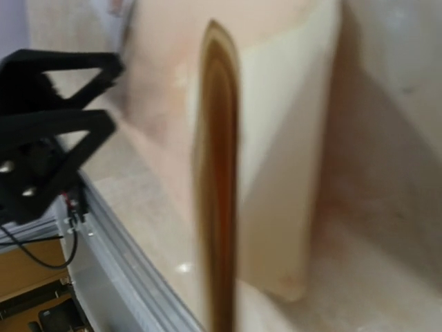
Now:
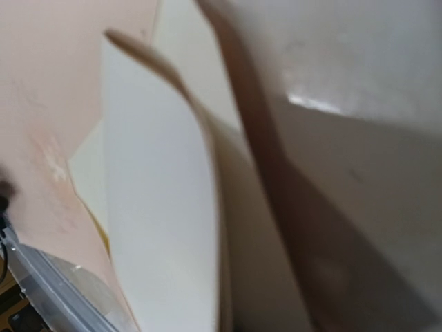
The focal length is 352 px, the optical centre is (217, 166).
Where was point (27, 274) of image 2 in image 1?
[95, 261]
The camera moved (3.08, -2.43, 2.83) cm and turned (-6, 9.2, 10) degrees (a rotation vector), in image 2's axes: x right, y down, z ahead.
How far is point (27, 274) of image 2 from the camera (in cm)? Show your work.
Match in image 1: (95, 261)
Lens distortion: too large to triangulate
Depth by eye ≈ 44.7 cm
